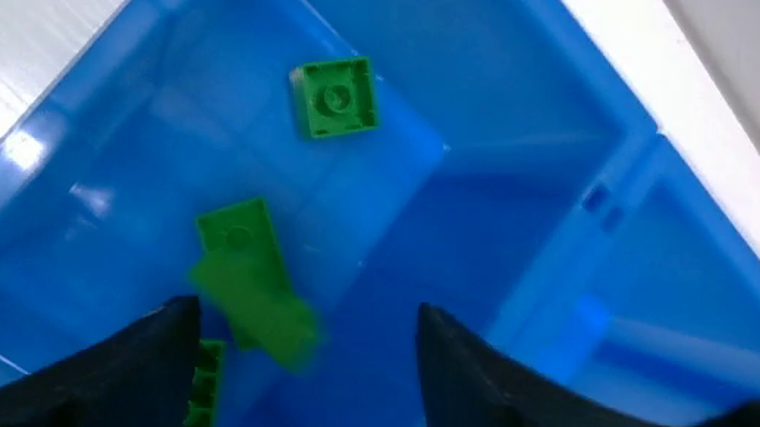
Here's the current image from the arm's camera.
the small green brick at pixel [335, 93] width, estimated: 0.04 metres.
